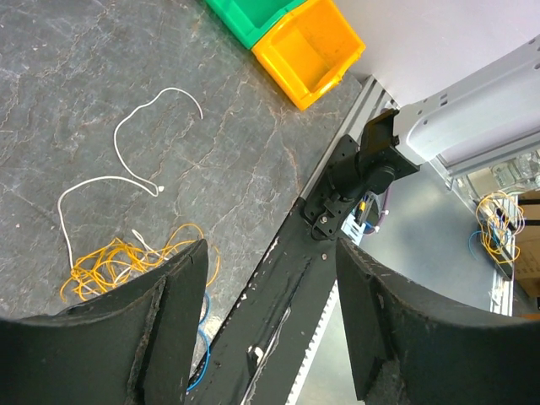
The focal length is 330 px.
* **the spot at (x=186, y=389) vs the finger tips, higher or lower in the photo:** lower
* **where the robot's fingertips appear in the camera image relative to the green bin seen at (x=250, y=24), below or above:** below
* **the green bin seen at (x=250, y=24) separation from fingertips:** 430 millimeters
